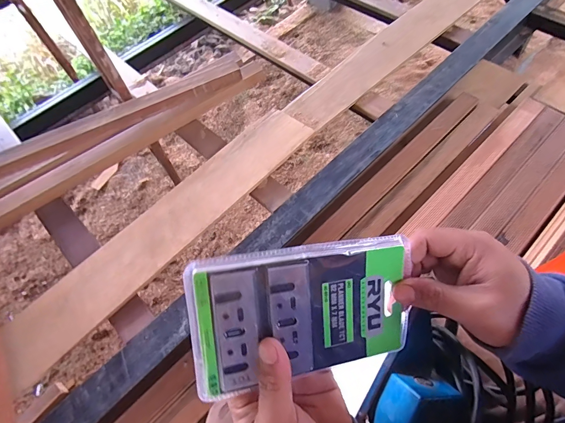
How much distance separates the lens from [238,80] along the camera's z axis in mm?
1259

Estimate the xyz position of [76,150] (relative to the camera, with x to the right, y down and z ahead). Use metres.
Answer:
(-0.693, -0.209, 1.202)

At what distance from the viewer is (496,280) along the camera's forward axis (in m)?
0.221

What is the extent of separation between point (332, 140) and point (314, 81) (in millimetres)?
1044

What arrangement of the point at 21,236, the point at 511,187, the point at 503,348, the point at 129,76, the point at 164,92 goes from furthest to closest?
the point at 21,236 → the point at 129,76 → the point at 164,92 → the point at 511,187 → the point at 503,348

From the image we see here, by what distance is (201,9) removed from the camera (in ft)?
5.354

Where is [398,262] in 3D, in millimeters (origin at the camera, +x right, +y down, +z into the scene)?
(87, 38, 245)

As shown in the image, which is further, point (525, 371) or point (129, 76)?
point (129, 76)

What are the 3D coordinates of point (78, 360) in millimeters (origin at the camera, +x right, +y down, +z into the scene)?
(-1023, 755, 1798)

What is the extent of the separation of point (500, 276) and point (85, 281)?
1011mm

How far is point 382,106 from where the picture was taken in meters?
1.137

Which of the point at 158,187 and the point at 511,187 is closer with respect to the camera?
the point at 511,187

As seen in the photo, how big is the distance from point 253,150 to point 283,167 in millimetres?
1148

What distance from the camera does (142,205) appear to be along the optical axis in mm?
2253

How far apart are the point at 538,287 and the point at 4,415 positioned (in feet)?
3.235

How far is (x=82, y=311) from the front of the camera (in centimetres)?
92.6

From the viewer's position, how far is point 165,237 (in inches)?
38.55

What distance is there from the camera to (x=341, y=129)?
232.4cm

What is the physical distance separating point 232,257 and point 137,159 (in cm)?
251.4

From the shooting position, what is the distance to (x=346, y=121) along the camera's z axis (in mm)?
2345

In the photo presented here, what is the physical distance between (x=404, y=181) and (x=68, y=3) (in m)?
1.160

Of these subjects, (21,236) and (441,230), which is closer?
(441,230)

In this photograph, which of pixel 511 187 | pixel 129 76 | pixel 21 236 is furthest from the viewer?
pixel 21 236
